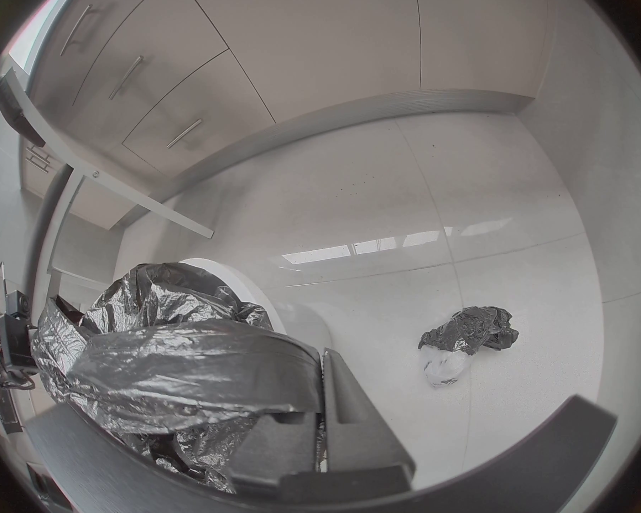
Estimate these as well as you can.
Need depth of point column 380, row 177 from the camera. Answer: 397 mm
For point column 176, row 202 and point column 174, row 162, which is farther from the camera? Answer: point column 176, row 202
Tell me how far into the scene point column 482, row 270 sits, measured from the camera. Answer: 286 mm
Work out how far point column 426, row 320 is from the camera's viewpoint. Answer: 299 mm
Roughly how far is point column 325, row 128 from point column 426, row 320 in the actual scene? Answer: 559 mm
